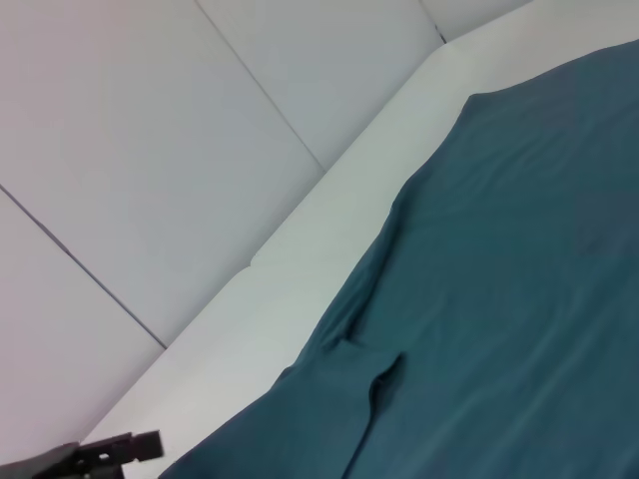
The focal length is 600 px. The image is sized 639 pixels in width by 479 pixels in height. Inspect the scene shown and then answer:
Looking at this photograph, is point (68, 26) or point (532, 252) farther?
point (68, 26)

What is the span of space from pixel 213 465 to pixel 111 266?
41.4cm

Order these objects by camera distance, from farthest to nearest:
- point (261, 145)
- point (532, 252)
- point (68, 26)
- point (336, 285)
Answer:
point (261, 145) → point (68, 26) → point (336, 285) → point (532, 252)

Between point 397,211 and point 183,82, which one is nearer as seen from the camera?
point 397,211

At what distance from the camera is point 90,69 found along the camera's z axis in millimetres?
789

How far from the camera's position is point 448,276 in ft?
1.621

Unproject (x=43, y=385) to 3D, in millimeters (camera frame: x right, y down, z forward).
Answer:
(-345, 176, 748)

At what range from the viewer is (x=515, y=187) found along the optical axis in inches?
21.29

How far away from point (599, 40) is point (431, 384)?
19.23 inches

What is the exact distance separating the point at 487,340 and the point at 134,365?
55.6 cm

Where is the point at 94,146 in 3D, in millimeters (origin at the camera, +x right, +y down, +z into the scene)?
(-299, -124, 789)

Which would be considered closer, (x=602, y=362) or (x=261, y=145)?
(x=602, y=362)

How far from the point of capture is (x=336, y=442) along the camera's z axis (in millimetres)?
412

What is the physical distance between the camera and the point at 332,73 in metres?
1.014

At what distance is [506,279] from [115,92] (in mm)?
592

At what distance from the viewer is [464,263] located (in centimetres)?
49.6

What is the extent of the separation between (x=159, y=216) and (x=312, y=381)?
441mm

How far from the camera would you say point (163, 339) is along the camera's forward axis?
0.834 metres

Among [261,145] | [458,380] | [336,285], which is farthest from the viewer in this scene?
[261,145]

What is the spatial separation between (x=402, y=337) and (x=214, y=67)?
58.1 centimetres

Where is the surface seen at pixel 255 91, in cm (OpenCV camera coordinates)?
(-10.7, -23.1, 92.8)

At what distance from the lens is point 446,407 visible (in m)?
0.378

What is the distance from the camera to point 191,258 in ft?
2.825
